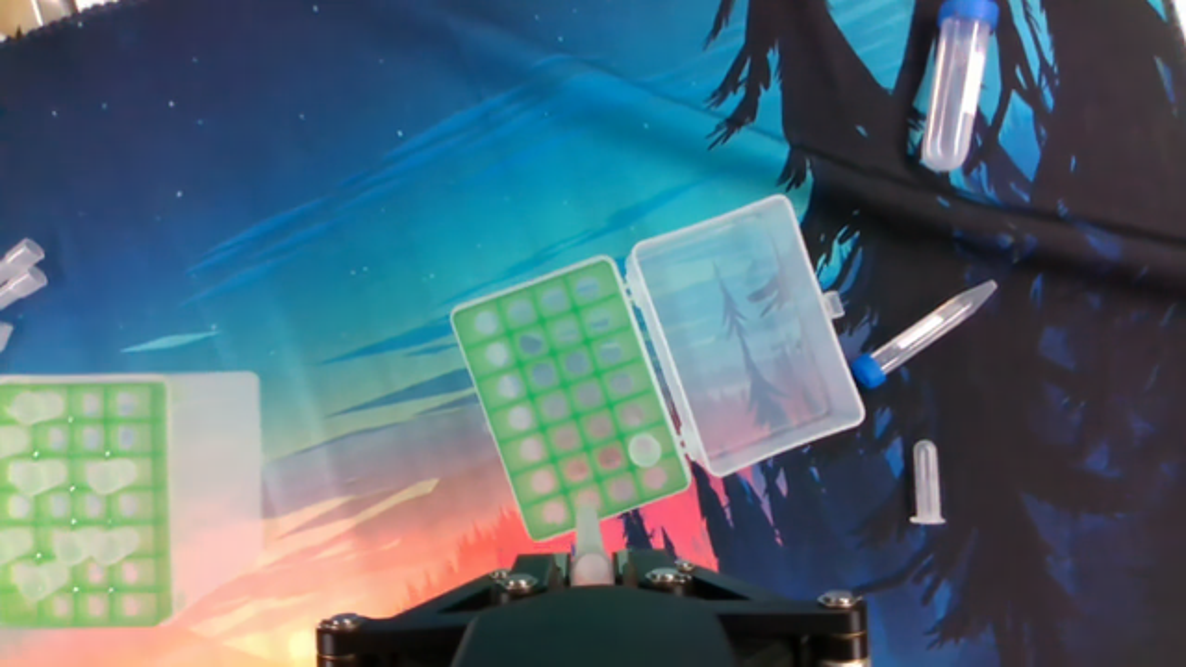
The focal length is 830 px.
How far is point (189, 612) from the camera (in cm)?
54.9
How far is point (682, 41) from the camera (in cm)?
54.3
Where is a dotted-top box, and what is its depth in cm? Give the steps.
Location: (549, 339)
Edges: (530, 283), (612, 513)
Span in the image = √((612 − 530)² + (513 − 283)²) = 244 px
Physical span ≈ 12.1 cm
Depth = focal length × physical span ÷ span in the image = 830 × 12.1 ÷ 244 = 41.2 cm
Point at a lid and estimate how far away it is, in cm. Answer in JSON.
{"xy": [731, 302], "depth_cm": 54.6}
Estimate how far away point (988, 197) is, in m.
0.55
